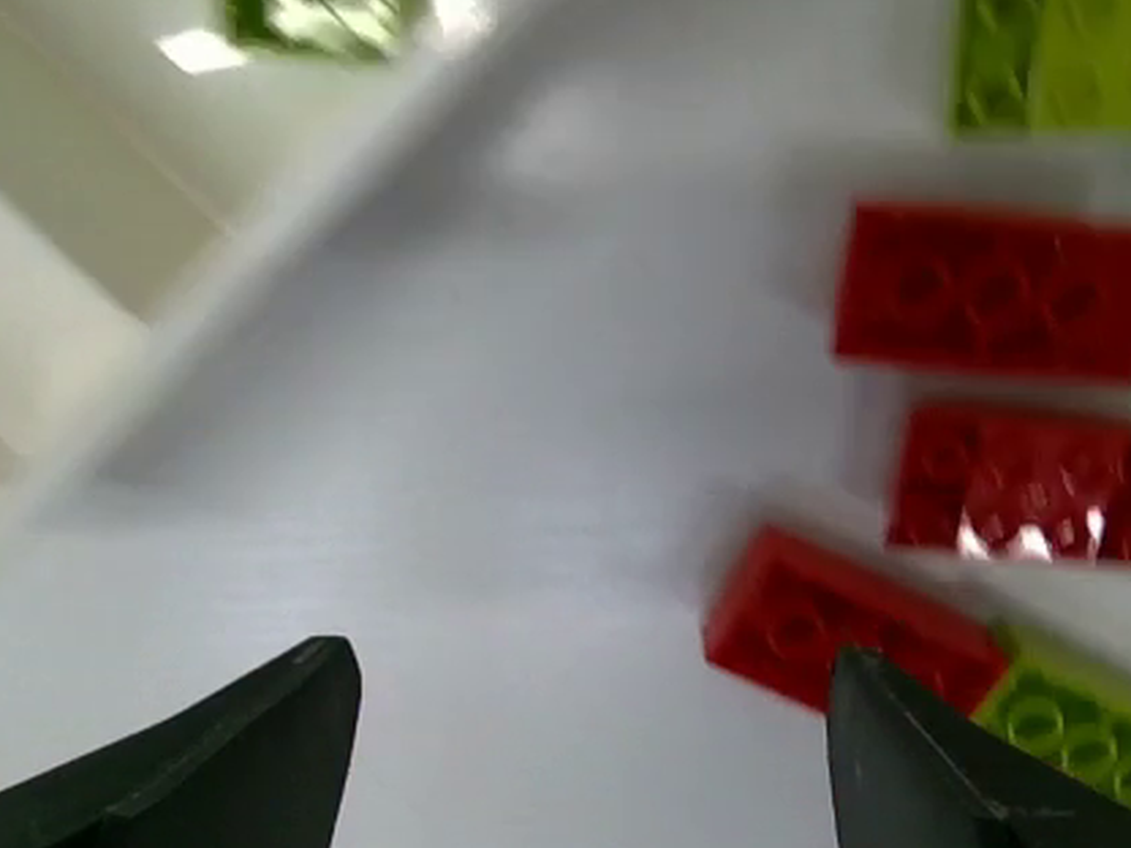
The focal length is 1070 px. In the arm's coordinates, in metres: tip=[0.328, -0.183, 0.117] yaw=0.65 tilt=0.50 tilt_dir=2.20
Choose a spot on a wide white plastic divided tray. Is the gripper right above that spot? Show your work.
Wide white plastic divided tray: at (23, 159)
Spot straight below the gripper: (589, 446)
Error right in the image ≈ -0.092 m
Error up in the image ≈ 0.065 m
Image right, in the arm's axes = (cos(yaw), sin(yaw)) = (cos(0.65), sin(0.65)) = (0.796, 0.605)
Image up, in the arm's axes = (-sin(yaw), cos(yaw)) = (-0.605, 0.796)
Move = error right × image right + error up × image up = -0.092 × (0.796, 0.605) + 0.065 × (-0.605, 0.796) = (-0.113, -0.004) m
Target = tip + move = (0.328, -0.183) + (-0.113, -0.004) = (0.215, -0.187) m
Length of the move = √((-0.113)² + (-0.004)²) = 0.113 m
Lined up (within 0.02 m)? 0.113 ≥ 0.02, so no
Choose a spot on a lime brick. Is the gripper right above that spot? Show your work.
Lime brick: at (1072, 42)
Spot straight below the gripper: (589, 446)
Error right in the image ≈ 0.089 m
Error up in the image ≈ 0.084 m
Image right, in the arm's axes = (cos(yaw), sin(yaw)) = (cos(0.65), sin(0.65)) = (0.796, 0.605)
Image up, in the arm's axes = (-sin(yaw), cos(yaw)) = (-0.605, 0.796)
Move = error right × image right + error up × image up = 0.089 × (0.796, 0.605) + 0.084 × (-0.605, 0.796) = (0.020, 0.121) m
Target = tip + move = (0.328, -0.183) + (0.020, 0.121) = (0.348, -0.062) m
Length of the move = √(0.020² + 0.121²) = 0.123 m
Lined up (within 0.02 m)? 0.123 ≥ 0.02, so no
